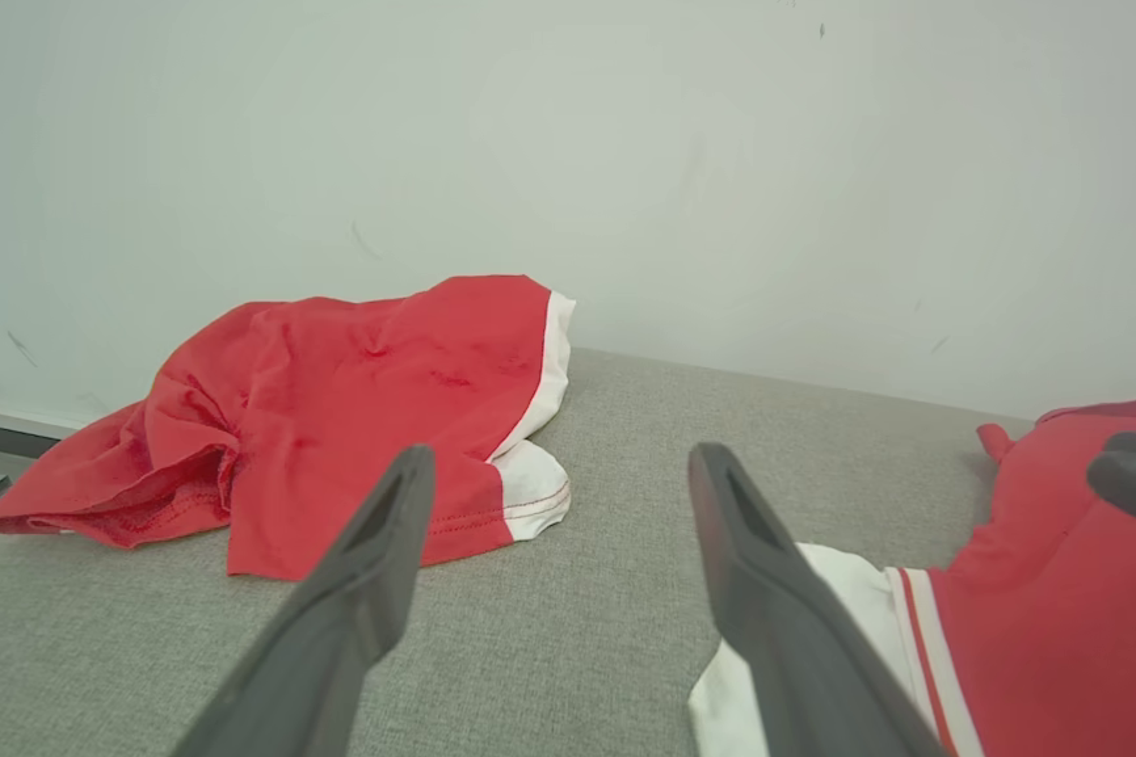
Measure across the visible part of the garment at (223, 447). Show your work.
Real size ~ 25.6 cm
Edges: (28, 471), (558, 406)
Size in pixels = sqrt((558 - 28)**2 + (471 - 406)**2) = 534 px
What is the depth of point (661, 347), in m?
0.63
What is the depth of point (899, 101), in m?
0.51
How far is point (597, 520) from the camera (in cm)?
29.2
